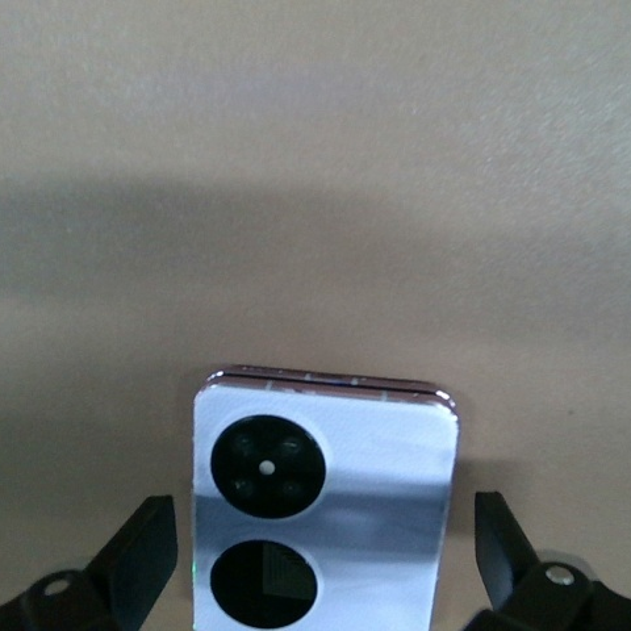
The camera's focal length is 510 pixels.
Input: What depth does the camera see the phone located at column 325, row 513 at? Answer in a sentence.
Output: The camera sees the phone located at column 325, row 513 at a depth of 14.0 cm.
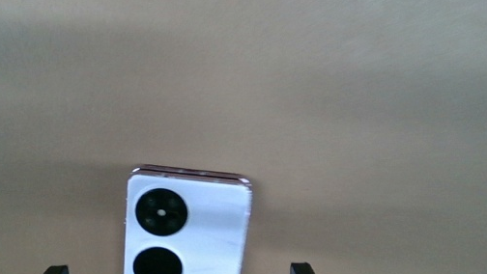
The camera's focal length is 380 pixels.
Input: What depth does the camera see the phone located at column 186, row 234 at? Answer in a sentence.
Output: The camera sees the phone located at column 186, row 234 at a depth of 22.3 cm.
